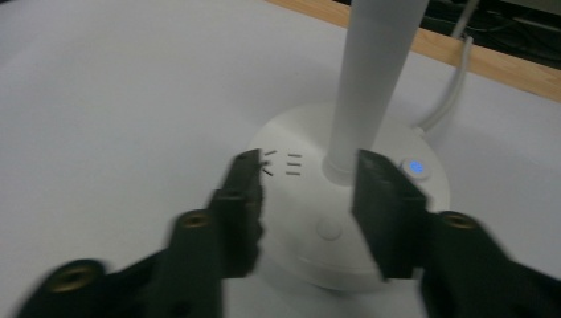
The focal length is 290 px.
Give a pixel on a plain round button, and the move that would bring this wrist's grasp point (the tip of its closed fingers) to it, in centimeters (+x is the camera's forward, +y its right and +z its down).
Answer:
(330, 229), offset (2.7, 1.6, 2.8)

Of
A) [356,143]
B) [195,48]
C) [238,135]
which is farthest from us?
[195,48]

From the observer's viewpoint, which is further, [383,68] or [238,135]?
[238,135]

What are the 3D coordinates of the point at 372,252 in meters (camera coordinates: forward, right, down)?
(0.084, 0.027, 0.027)

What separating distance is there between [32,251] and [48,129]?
0.10 metres

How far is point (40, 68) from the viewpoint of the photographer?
0.27 m

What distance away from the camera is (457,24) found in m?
1.52

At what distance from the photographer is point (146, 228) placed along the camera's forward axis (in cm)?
17.0

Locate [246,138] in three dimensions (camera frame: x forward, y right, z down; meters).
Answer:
(0.217, -0.025, -0.015)

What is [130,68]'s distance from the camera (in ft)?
0.89

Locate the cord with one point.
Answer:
(455, 80)

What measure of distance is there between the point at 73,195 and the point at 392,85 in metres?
0.20

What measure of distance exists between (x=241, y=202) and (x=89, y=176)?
0.550ft

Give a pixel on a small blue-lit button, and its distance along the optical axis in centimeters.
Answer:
(413,167), 16.1 centimeters

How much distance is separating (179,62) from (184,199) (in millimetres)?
156

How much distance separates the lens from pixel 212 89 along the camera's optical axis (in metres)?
0.25

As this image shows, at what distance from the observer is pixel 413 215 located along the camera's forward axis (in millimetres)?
71

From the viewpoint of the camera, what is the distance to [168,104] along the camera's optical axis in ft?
0.79

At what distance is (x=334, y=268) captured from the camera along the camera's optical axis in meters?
0.13
